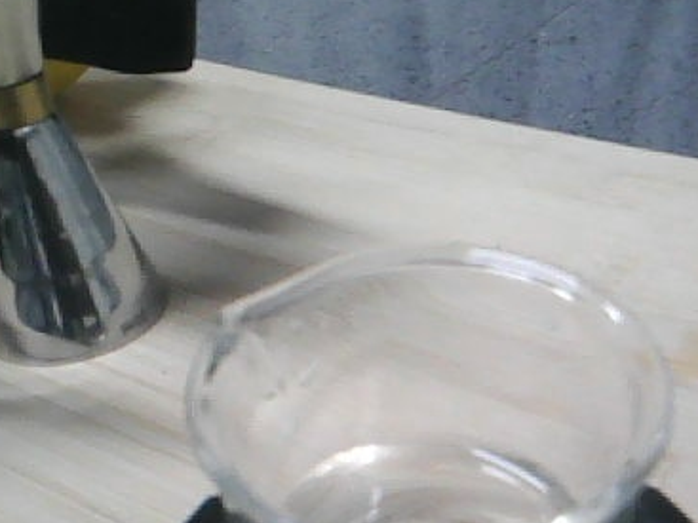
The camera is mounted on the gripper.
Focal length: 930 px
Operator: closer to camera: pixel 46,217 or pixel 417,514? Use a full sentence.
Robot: Of pixel 46,217 and pixel 417,514, the one in front from the camera's view is pixel 417,514.
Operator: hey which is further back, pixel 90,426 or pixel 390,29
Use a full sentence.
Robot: Of the pair pixel 90,426 and pixel 390,29, the one farther out is pixel 390,29.
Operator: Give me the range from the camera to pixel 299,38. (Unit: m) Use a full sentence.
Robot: The camera is separated from pixel 299,38 by 0.430 m.
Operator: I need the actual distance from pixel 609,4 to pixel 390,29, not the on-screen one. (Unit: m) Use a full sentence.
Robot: Taking depth into account, pixel 609,4 and pixel 390,29 are 0.104 m apart.
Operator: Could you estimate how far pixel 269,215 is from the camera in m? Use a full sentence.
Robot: Pixel 269,215 sits 0.255 m from the camera.
